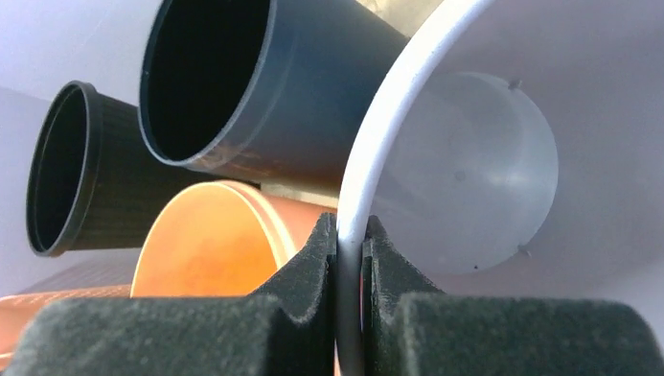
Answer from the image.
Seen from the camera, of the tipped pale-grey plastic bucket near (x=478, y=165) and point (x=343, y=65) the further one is point (x=343, y=65).
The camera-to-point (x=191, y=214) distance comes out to 38.0 cm.
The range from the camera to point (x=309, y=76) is 32.9 cm.
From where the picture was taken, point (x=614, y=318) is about 3.3 cm away.
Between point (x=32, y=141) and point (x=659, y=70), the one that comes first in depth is point (x=659, y=70).
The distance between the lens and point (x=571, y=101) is 16.6 cm.
